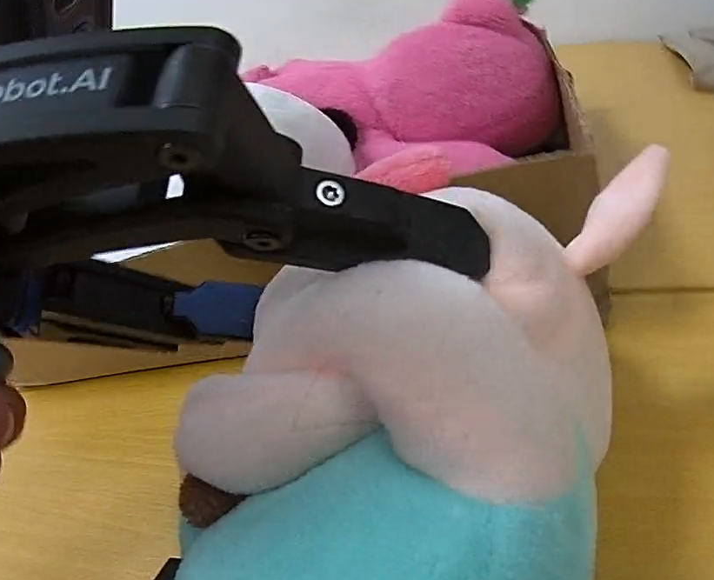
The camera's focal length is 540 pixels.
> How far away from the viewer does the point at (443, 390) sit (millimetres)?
85
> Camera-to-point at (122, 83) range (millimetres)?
63
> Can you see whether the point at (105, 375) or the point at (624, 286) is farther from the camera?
point at (105, 375)
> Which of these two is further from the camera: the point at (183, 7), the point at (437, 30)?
point at (183, 7)
